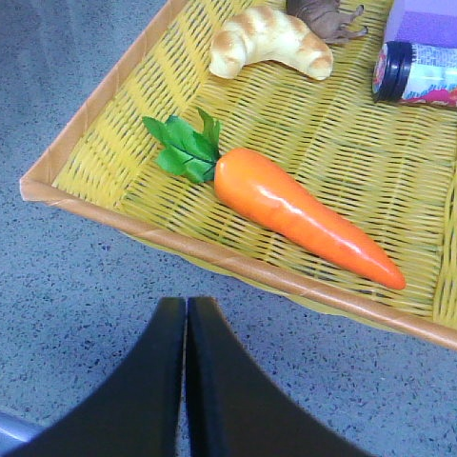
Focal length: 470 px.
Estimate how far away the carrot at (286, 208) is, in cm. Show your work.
Physical size ≈ 19.7 cm
Opposite edges: (149, 117), (404, 287)
Size in the image = √((404 - 149)² + (287 - 117)²) = 306 px
Depth = focal length × physical size / size in the image = 470 × 19.7 / 306 = 30.3 cm
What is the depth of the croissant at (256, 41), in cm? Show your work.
Physical size ≈ 10.0 cm
Opposite edges: (212, 41), (325, 43)
Size in the image = √((325 - 212)² + (43 - 41)²) = 113 px
Depth = focal length × physical size / size in the image = 470 × 10.0 / 113 = 41.6 cm
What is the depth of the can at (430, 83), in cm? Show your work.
Physical size ≈ 4.3 cm
Opposite edges: (429, 104), (434, 47)
Size in the image = √((434 - 429)² + (104 - 47)²) = 57 px
Depth = focal length × physical size / size in the image = 470 × 4.3 / 57 = 35.5 cm
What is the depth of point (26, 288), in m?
0.314
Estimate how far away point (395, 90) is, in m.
0.379
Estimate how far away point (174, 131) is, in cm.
32.8
